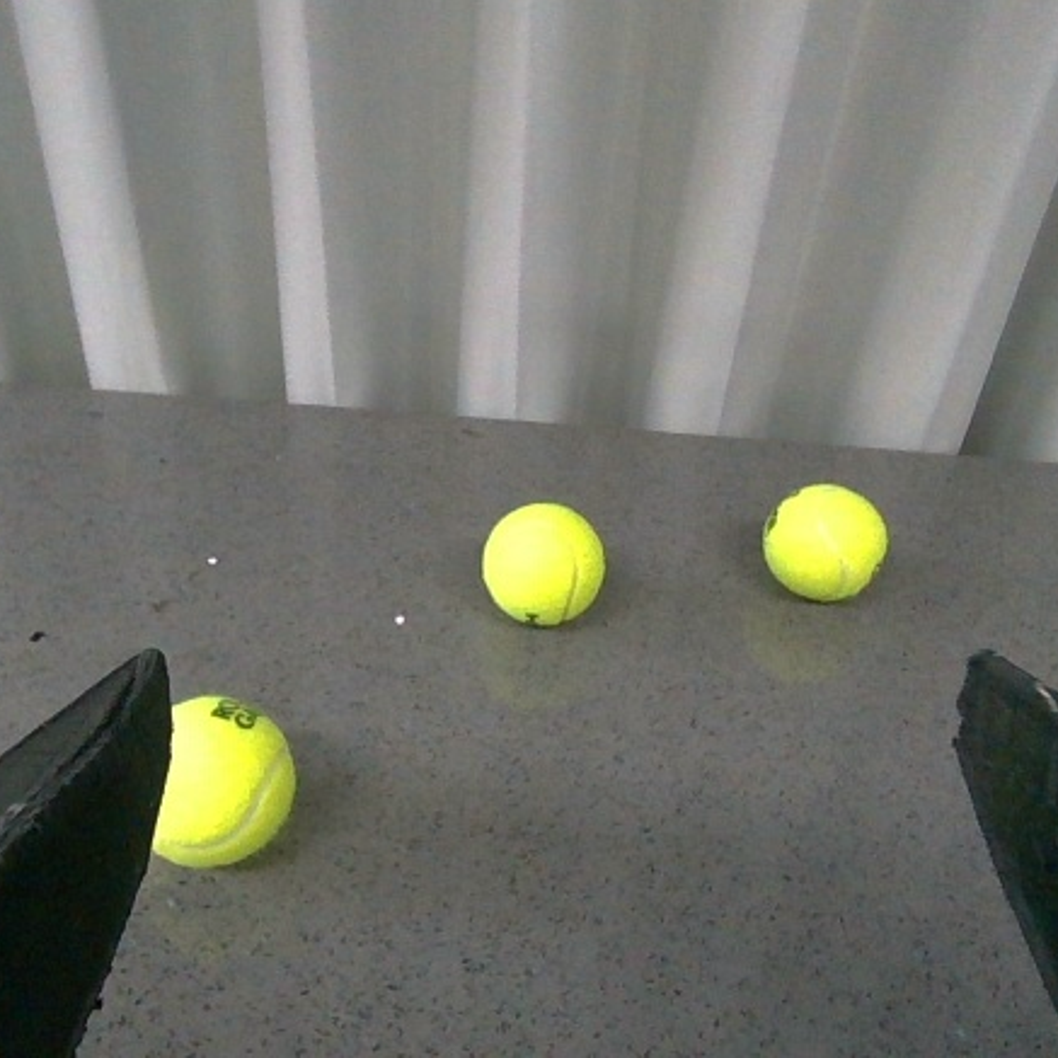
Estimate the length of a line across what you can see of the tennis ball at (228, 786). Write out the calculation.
True size ≈ 6.2 cm
Edges: (217, 867), (241, 704)
Size in the image = sqrt((241 - 217)^2 + (867 - 704)^2) = 165 px
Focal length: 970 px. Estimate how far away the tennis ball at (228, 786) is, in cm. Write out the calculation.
Depth = focal length * true size / size in the image = 970 * 6.2 / 165 = 36.4 cm
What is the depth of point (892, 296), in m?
0.693
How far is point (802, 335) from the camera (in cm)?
71.7
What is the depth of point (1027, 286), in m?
0.691
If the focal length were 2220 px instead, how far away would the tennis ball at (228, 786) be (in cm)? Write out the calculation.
Depth = focal length * true size / size in the image = 2220 * 6.2 / 165 = 83.4 cm
